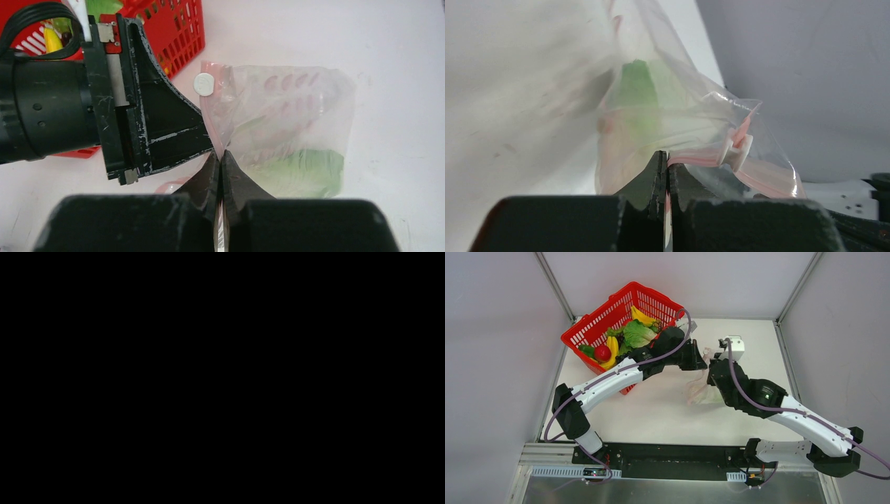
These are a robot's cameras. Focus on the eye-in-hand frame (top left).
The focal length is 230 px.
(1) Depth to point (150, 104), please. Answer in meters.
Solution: 0.155 m.
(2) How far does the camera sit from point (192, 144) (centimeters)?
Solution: 17.5 cm.
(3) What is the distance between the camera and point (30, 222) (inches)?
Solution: 18.7 in.
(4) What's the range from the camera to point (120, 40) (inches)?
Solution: 5.0 in.
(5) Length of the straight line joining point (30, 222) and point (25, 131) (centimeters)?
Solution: 50.9 cm.
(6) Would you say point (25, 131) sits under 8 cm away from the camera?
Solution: No.
